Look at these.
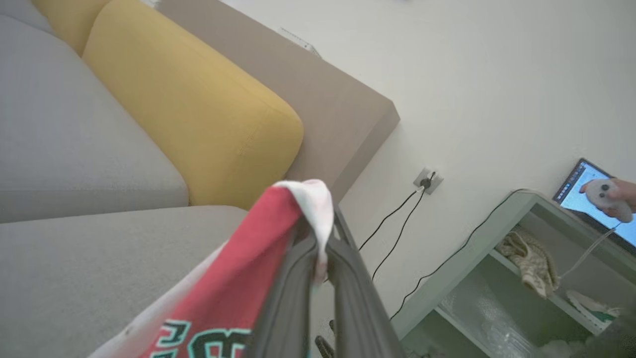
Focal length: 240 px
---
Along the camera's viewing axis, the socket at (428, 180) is eighty-four centimetres out.
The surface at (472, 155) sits eighty-two centimetres from the camera.
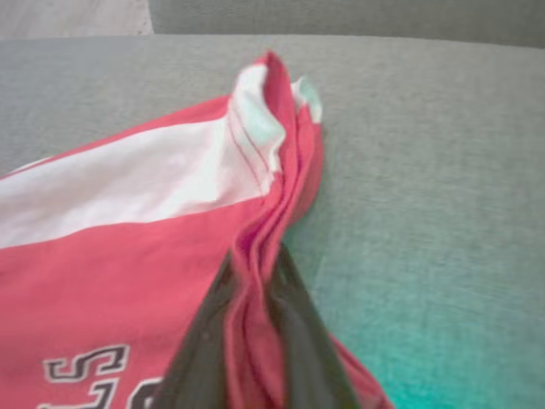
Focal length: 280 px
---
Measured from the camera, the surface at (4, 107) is sixteen centimetres away.
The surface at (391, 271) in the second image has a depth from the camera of nine centimetres.
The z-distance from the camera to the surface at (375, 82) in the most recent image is thirteen centimetres.
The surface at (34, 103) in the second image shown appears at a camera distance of sixteen centimetres.
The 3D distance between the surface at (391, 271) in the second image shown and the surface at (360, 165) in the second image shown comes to four centimetres.
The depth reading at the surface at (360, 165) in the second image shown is eleven centimetres.
